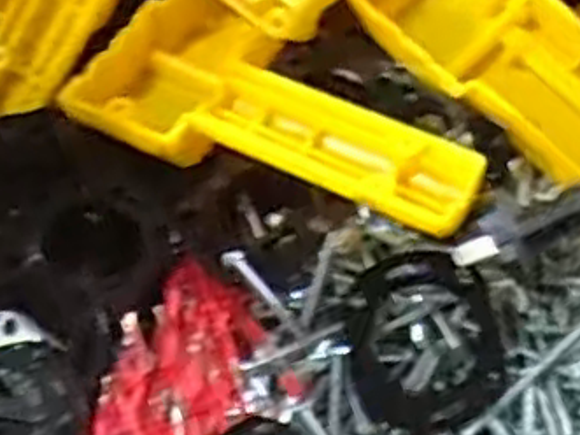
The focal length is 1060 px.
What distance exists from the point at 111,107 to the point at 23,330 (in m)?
0.081

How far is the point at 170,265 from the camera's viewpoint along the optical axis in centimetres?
35.6

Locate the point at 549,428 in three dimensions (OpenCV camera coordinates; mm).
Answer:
(84, 68, 342)

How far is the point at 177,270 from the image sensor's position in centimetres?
35.6

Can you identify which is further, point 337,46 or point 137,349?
point 337,46

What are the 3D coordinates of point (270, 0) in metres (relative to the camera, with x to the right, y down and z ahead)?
(-0.007, -0.078, 0.384)

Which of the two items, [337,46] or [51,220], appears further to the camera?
[337,46]

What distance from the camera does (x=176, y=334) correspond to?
0.346m

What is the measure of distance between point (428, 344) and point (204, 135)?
10.4 centimetres

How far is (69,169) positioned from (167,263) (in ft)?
0.172

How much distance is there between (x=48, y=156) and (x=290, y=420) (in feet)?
0.419

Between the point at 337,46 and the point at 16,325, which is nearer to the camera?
the point at 16,325

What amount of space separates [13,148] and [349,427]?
15.3cm

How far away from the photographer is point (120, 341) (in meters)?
0.345

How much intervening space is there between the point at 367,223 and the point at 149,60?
0.107 meters

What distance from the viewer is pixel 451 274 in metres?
0.341

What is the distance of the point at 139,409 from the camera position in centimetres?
33.1

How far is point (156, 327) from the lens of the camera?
35.0 cm

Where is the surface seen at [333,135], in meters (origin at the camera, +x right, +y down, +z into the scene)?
(0.015, -0.028, 0.364)

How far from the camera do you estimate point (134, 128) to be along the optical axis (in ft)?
1.184

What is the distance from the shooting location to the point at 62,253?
1.166 feet
